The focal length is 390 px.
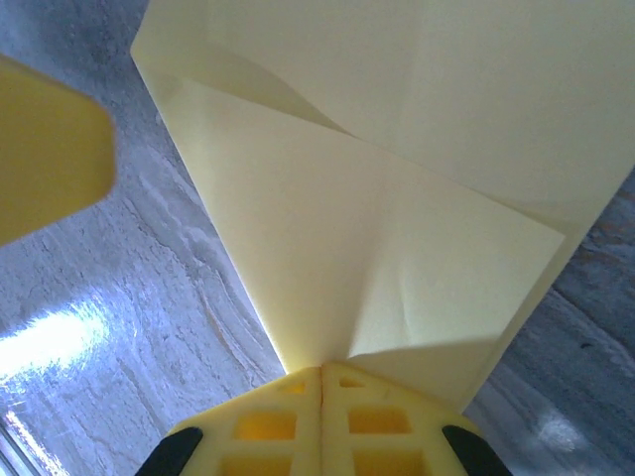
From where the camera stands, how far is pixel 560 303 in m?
0.065

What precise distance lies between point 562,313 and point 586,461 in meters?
0.029

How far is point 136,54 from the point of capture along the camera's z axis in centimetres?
9.8

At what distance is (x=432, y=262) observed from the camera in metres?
0.072

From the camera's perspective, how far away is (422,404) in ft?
0.231

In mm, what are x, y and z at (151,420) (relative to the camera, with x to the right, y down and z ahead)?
(-62, 68, 143)

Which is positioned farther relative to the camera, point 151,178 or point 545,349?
point 151,178

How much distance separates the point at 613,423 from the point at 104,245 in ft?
0.461

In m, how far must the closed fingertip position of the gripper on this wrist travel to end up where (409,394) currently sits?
0.025

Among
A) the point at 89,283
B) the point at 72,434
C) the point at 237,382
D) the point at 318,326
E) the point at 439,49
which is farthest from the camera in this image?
the point at 72,434

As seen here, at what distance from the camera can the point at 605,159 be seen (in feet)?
0.186

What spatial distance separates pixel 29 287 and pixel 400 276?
0.168 m

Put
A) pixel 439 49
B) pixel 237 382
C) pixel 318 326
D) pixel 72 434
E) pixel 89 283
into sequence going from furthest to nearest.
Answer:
pixel 72 434 → pixel 89 283 → pixel 237 382 → pixel 318 326 → pixel 439 49

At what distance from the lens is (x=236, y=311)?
0.344ft

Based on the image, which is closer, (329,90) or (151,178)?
(329,90)

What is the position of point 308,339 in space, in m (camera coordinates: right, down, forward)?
(-0.003, 0.024, 0.092)

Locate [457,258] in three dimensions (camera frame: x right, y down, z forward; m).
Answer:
(0.025, 0.004, 0.070)

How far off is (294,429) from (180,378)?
70 mm

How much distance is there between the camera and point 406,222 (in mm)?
73

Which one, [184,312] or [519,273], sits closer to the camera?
[519,273]

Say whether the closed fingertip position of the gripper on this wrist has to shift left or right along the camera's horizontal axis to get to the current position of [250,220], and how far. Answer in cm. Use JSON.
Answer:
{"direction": "left", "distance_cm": 1.7}

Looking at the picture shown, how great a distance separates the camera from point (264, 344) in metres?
0.103

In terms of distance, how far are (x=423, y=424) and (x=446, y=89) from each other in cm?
5.6

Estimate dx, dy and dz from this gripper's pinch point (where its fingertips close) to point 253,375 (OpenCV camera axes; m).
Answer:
(-0.019, 0.003, 0.015)

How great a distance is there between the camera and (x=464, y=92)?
63 mm

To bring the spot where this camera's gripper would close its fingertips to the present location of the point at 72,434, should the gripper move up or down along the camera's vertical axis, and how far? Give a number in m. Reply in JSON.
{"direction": "down", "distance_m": 0.058}

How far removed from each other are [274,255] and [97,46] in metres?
0.078
